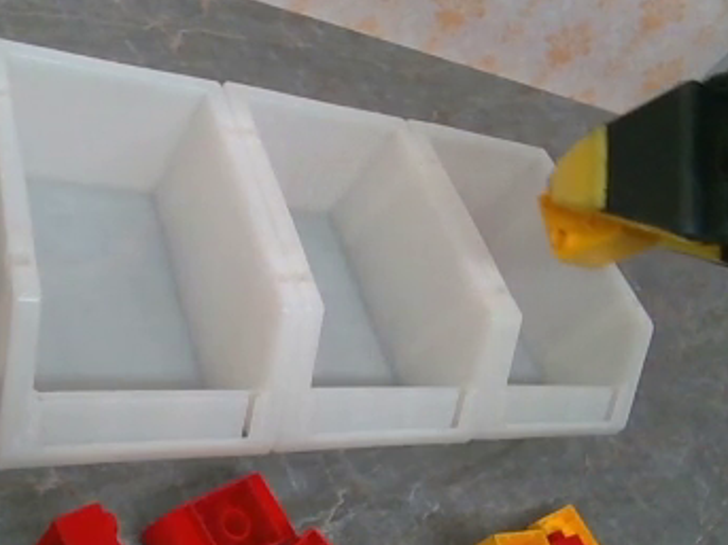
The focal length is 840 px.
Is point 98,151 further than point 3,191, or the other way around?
point 98,151

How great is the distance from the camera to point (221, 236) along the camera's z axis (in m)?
0.39

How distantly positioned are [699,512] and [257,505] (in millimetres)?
329

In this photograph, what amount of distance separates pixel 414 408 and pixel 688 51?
0.66m

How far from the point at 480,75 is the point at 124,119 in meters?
0.46

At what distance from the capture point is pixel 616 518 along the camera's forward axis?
0.50 metres

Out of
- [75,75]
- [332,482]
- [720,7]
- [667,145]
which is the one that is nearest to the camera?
[667,145]

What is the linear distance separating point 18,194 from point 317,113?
188 millimetres

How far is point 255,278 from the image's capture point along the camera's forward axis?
36.3cm

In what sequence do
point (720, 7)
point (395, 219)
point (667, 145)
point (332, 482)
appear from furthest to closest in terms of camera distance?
point (720, 7) → point (395, 219) → point (332, 482) → point (667, 145)

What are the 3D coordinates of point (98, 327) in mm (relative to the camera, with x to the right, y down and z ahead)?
(-125, 26, 380)

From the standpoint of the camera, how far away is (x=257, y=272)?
1.185 ft

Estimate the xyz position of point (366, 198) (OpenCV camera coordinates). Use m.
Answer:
(0.000, -0.044, 0.502)

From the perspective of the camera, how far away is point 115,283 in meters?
0.40

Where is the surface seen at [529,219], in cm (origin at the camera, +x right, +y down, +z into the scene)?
(10.4, -3.4, 55.9)

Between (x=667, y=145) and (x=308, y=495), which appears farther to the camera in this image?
(x=308, y=495)

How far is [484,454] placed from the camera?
0.48m

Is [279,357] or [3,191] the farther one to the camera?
[279,357]

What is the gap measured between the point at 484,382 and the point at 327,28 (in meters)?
0.38

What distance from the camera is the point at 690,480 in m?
0.57

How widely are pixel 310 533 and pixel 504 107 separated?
1.705 ft

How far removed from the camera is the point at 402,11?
2.463 ft

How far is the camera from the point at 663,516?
52.9cm
